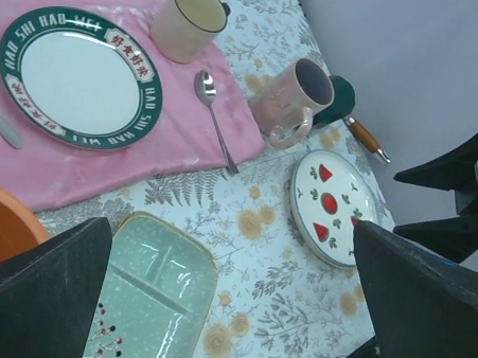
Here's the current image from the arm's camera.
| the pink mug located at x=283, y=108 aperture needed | 3.7 inches. |
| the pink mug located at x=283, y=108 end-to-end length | 5.3 inches. |
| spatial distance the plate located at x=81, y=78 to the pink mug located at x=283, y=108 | 11.6 inches. |
